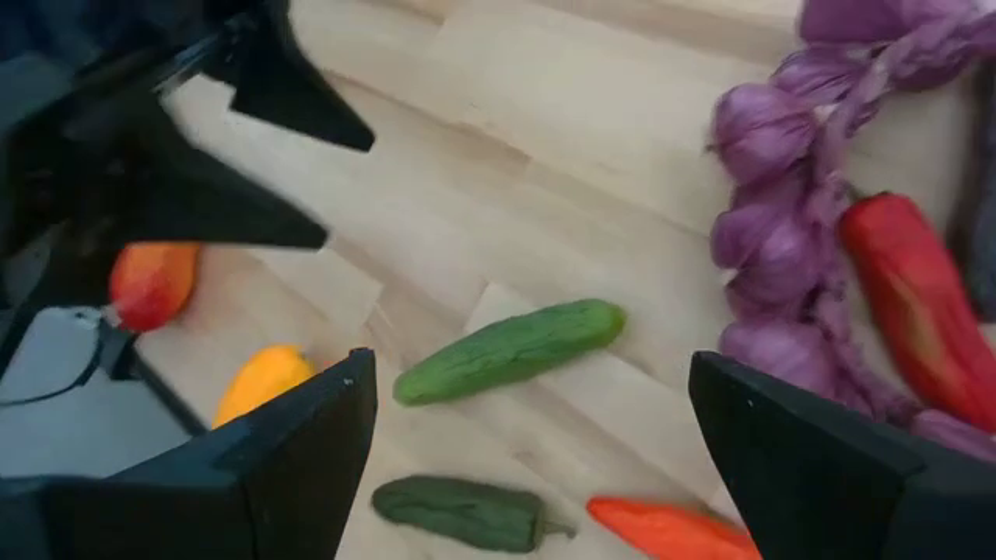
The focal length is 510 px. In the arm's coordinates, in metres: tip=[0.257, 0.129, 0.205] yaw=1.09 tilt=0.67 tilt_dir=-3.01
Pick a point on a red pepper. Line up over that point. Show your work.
Red pepper: pixel (911, 304)
Spot straight below the gripper: (663, 373)
Offset right in the picture ≈ 0.119 m
Offset up in the picture ≈ 0.033 m
Picture right, in the arm's axes = (cos(yaw), sin(yaw)) = (cos(1.09), sin(1.09)) = (0.462, 0.887)
Picture up, in the arm's axes = (-sin(yaw), cos(yaw)) = (-0.887, 0.462)
Move = offset right × picture right + offset up × picture up = 0.119 × (0.462, 0.887) + 0.033 × (-0.887, 0.462) = (0.026, 0.121) m
New position = tip + move = (0.257, 0.129) + (0.026, 0.121) = (0.283, 0.250) m
Distance to move = √(0.026² + 0.121²) = 0.124 m
Already lined up (within 0.02 m)? 0.124 ≥ 0.02, so no
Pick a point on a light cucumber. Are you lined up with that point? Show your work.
Light cucumber: pixel (512, 350)
Spot straight below the gripper: (663, 373)
Offset right in the picture ≈ -0.085 m
Offset up in the picture ≈ 0.013 m
Picture right, in the arm's axes = (cos(yaw), sin(yaw)) = (cos(1.09), sin(1.09)) = (0.462, 0.887)
Picture up, in the arm's axes = (-sin(yaw), cos(yaw)) = (-0.887, 0.462)
Move = offset right × picture right + offset up × picture up = -0.085 × (0.462, 0.887) + 0.013 × (-0.887, 0.462) = (-0.051, -0.069) m
New position = tip + move = (0.257, 0.129) + (-0.051, -0.069) = (0.206, 0.060) m
Distance to move = √((-0.051)² + (-0.069)²) = 0.086 m
Lined up (within 0.02 m)? 0.086 ≥ 0.02, so no
